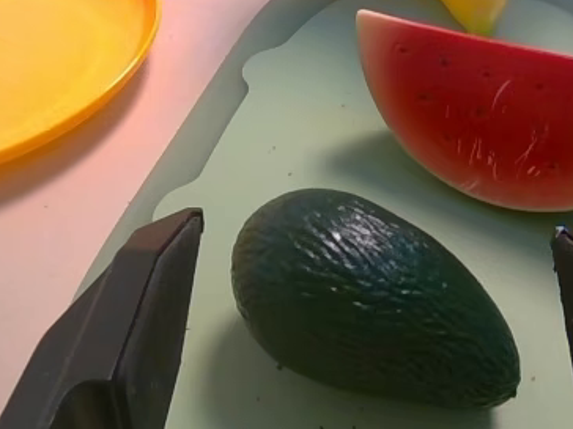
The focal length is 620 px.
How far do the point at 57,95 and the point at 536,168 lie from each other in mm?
225

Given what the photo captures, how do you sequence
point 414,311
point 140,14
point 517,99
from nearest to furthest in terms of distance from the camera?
point 414,311, point 517,99, point 140,14

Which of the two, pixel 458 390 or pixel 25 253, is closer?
pixel 458 390

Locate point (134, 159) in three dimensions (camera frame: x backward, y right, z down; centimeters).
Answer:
(-28.5, -6.8, -2.5)

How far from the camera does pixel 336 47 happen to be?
321 millimetres

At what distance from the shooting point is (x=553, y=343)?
7.80 inches

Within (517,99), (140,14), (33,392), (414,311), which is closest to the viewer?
(33,392)

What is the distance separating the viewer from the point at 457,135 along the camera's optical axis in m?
0.220

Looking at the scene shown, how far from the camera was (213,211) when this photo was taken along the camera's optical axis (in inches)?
10.06

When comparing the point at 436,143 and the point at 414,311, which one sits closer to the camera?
the point at 414,311

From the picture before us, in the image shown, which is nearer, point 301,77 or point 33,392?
point 33,392

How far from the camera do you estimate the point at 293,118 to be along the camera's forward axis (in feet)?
0.947

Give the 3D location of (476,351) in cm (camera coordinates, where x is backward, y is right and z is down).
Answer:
(-16.1, 5.0, 3.6)

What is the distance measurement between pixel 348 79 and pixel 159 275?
22.3 centimetres

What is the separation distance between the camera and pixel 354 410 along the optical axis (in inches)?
7.47

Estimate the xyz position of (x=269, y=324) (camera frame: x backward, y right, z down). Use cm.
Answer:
(-16.8, -0.4, 2.9)

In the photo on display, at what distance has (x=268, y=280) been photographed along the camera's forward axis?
0.167 m

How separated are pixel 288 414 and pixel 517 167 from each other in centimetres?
11.3

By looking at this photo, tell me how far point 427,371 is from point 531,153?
90 millimetres

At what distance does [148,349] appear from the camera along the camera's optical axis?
92 mm

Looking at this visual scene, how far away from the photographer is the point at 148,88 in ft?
1.040

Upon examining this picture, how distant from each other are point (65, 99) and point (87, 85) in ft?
0.042

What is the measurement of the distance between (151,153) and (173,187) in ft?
0.090
